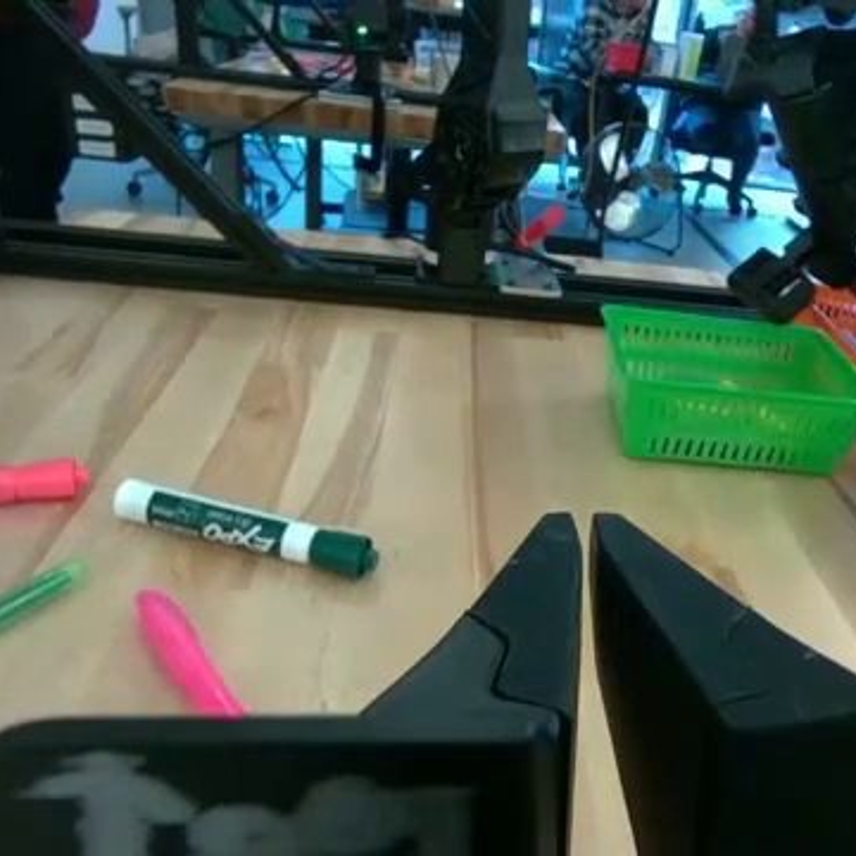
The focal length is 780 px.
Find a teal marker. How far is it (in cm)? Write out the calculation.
Pixel: (229, 524)
Endpoints: (115, 496), (375, 561)
Span in pixels = √((375 - 115)² + (561 - 496)²) = 268 px
Actual span ≈ 12.1 cm
Depth = focal length × actual span / span in pixels = 780 × 12.1 / 268 = 35.2 cm
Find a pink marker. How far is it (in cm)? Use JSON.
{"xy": [172, 638], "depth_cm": 27.9}
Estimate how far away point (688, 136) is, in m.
3.831
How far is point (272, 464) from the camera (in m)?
0.400
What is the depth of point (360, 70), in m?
1.564
